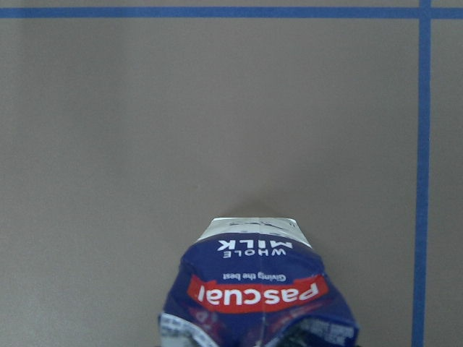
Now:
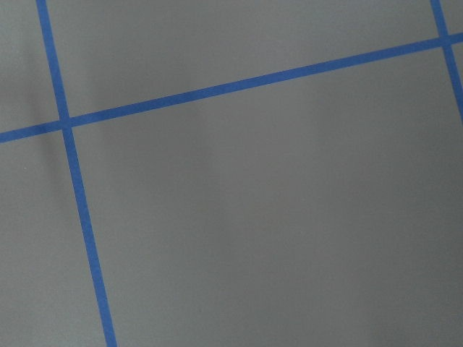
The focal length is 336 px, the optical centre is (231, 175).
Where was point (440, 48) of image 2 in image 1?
[415, 18]
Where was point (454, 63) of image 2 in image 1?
[427, 39]
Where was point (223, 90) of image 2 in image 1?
[153, 11]
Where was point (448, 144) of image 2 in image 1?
[393, 132]
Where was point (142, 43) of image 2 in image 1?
out of view
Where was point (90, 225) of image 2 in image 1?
out of view
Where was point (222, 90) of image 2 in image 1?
[152, 11]
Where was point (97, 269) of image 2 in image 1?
out of view
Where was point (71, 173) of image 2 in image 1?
out of view
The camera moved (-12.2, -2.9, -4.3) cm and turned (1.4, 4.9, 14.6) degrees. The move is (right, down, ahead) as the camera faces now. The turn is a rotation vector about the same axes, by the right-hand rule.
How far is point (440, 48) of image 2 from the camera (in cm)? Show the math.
Same point in image 1: (415, 18)
Lens distortion: small
With the camera's turn undone = (415, 18) rotated by (-1.4, -4.9, -14.6) degrees = (336, -2)
Parallax in x = 336 − 440 = -104 px
Pixels from centre = 336 − 231 = 105 px
Depth = (focal length × move right − pixels from centre × move ahead) ÷ parallax = (336 × (-12.2) − 105 × (-4.3)) ÷ (-104) = (-4099.2 − (-451.5)) ÷ (-104) = -3647.7 ÷ (-104) = 35.1 cm
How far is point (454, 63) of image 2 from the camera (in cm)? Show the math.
Same point in image 1: (427, 39)
Lens distortion: small
With the camera's turn undone = (427, 39) rotated by (-1.4, -4.9, -14.6) degrees = (352, 14)
Parallax in x = 352 − 454 = -102 px
Pixels from centre = 352 − 231 = 121 px
Depth = (focal length × move right − pixels from centre × move ahead) ÷ parallax = (336 × (-12.2) − 121 × (-4.3)) ÷ (-102) = (-4099.2 − (-520.3)) ÷ (-102) = -3578.9 ÷ (-102) = 35.1 cm
